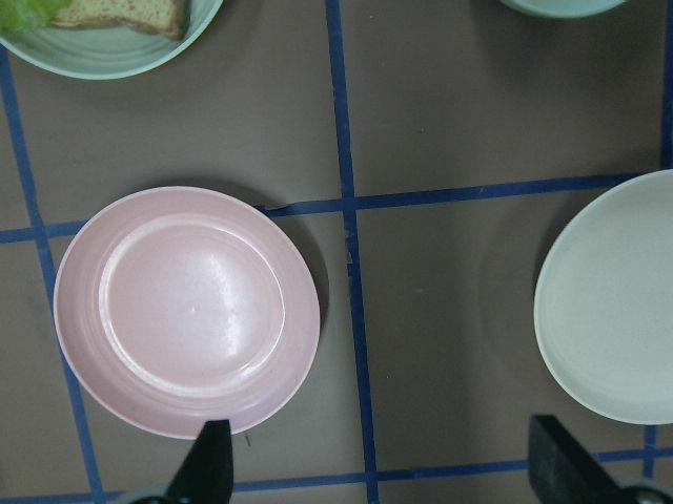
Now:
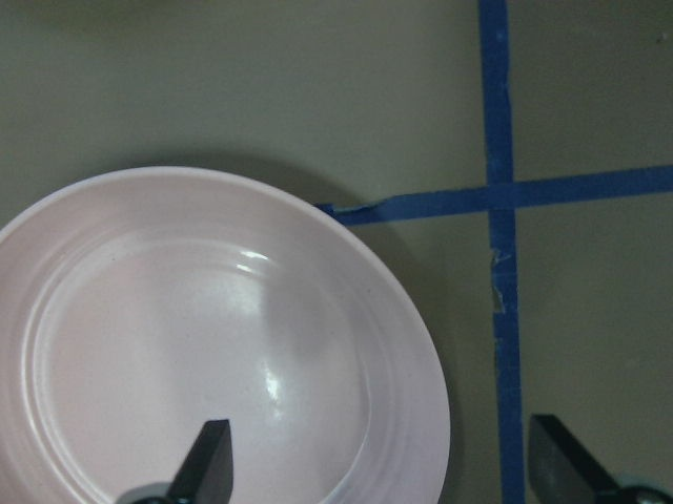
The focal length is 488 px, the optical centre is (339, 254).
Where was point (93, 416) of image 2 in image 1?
[130, 320]
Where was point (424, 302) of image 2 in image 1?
[312, 257]
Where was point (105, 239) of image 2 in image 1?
[144, 222]
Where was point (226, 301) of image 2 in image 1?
[207, 256]
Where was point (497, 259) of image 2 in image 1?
[348, 235]
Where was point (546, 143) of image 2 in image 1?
[369, 178]
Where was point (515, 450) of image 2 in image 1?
[361, 337]
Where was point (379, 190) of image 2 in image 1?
[288, 199]
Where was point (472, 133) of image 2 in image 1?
[334, 172]
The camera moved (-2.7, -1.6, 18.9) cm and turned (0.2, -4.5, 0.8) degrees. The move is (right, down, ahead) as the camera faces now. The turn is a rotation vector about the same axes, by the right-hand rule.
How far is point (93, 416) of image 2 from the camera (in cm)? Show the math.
Same point in image 1: (130, 320)
Lens distortion: small
Without the rotation = (130, 320) rotated by (-0.2, 4.5, -0.8) degrees = (175, 322)
Parallax in y = 322 - 416 = -94 px
Pixels from centre = 322 - 254 = 68 px
Depth = (focal length · move down - pixels from centre · move ahead) / parallax = (488 · (-1.6) - 68 · 18.9) / (-94) = (-780.8 - 1285.2) / (-94) = -2066 / (-94) = 22.0 cm
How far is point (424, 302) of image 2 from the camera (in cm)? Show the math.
Same point in image 1: (312, 257)
Lens distortion: small
Without the rotation = (312, 257) rotated by (-0.2, 4.5, -0.8) degrees = (350, 259)
Parallax in x = 350 - 424 = -74 px
Pixels from centre = 350 - 339 = 11 px
Depth = (focal length · move right - pixels from centre · move ahead) / parallax = (488 · (-2.7) - 11 · 18.9) / (-74) = (-1317.6 - 207.9) / (-74) = -1525.5 / (-74) = 20.6 cm
